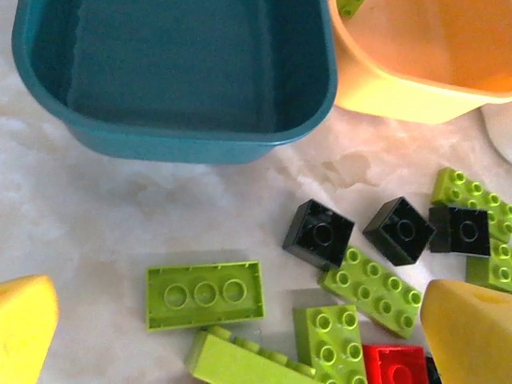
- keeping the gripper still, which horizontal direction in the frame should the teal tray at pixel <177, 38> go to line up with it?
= right
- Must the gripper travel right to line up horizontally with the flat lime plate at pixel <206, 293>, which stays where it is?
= No
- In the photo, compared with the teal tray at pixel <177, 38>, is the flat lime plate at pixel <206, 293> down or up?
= down
